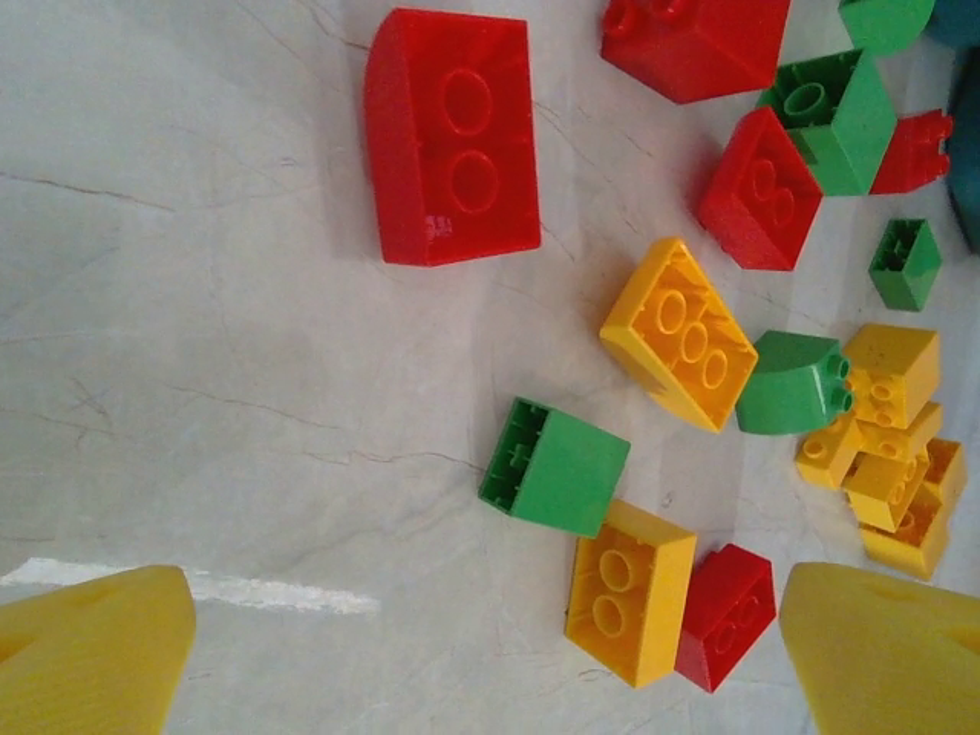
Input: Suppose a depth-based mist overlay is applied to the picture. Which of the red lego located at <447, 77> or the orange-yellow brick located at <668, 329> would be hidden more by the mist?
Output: The orange-yellow brick
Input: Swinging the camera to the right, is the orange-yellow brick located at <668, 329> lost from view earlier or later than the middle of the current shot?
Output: Later
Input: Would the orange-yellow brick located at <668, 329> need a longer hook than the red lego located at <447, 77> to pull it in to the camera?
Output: Yes
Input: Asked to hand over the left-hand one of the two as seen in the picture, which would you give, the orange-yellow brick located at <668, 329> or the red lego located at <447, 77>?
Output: The red lego
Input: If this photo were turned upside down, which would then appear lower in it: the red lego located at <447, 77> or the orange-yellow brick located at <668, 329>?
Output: The red lego
